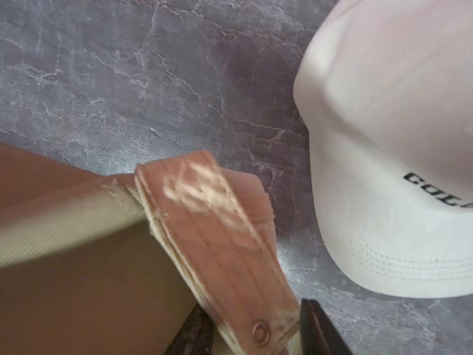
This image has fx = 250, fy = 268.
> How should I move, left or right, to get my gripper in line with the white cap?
right
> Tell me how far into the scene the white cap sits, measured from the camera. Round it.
4 in
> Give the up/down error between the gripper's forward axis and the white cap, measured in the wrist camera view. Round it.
3 in up
